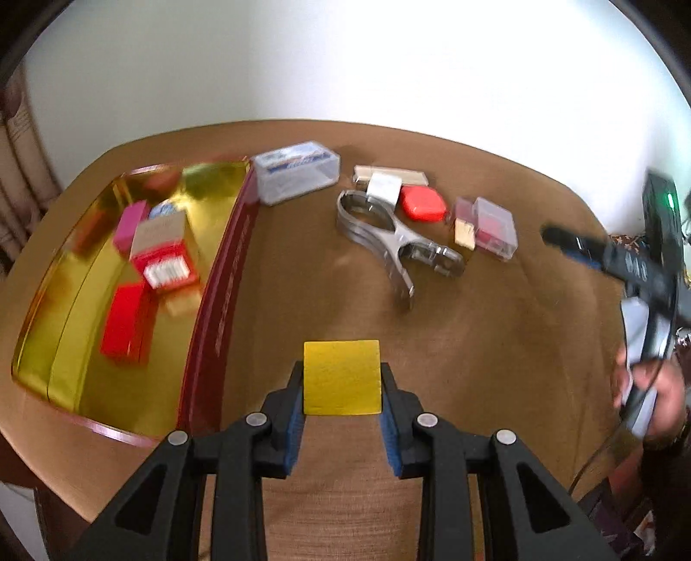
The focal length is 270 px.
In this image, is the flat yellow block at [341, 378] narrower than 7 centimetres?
yes
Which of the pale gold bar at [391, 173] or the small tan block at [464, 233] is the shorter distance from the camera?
The small tan block, it seems.
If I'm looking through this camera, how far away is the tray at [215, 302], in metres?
Its depth is about 0.140 metres.
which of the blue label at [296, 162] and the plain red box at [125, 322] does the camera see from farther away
The blue label sits farther back.
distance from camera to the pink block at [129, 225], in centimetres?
19.1 centimetres.
